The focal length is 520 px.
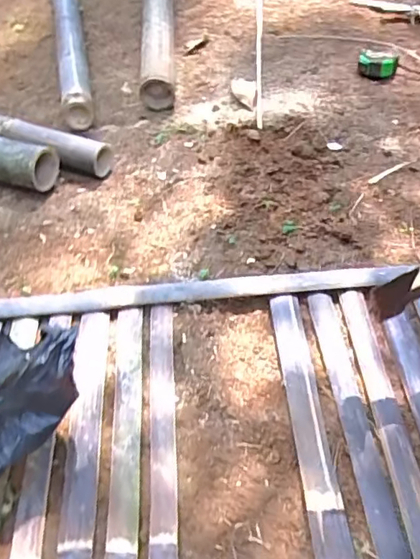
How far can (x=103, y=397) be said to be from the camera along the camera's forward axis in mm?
600

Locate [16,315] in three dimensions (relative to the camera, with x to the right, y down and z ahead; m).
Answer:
(-0.249, 0.046, 0.666)

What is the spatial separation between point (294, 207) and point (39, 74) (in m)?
0.66

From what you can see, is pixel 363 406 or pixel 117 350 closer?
pixel 363 406

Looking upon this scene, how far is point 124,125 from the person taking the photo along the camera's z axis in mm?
977

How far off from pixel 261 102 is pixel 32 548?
0.82 m

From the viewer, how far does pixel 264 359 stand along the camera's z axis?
629 millimetres

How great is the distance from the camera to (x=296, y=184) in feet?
2.79

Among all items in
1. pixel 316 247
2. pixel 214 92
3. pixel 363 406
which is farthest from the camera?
pixel 214 92

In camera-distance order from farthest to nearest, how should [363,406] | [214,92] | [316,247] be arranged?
[214,92] > [316,247] > [363,406]

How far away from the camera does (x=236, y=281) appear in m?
0.68

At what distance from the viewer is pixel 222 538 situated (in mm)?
508

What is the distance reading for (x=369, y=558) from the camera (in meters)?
0.50

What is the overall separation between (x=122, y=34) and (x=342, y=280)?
34.57 inches

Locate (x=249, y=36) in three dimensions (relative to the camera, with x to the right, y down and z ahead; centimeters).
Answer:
(9.2, -56.7, 119.3)

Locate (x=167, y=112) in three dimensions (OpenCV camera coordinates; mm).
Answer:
(-82, -323, 990)

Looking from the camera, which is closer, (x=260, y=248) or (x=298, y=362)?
(x=298, y=362)

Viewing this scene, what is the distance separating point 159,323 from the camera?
25.82 inches

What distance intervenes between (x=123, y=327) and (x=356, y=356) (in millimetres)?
289

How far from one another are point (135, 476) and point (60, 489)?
77 mm

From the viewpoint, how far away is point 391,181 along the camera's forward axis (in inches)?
32.82

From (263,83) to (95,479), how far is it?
0.83 m

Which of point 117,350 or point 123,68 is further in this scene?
point 123,68
